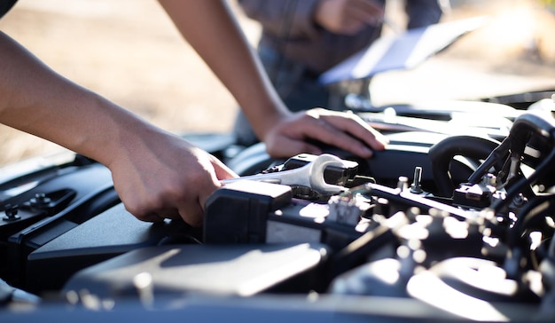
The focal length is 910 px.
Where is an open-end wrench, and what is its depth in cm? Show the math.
Position in the image: (301, 176)
Endpoints: (221, 181), (343, 165)
Size in pixels = sqrt((343 - 221)^2 + (181 - 165)^2) = 123 px
Physical size: about 10.5 cm
Depth = focal length * physical size / size in pixels = 910 * 10.5 / 123 = 77.7 cm
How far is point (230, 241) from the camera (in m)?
0.691
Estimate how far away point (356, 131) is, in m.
0.913
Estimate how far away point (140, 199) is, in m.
0.738
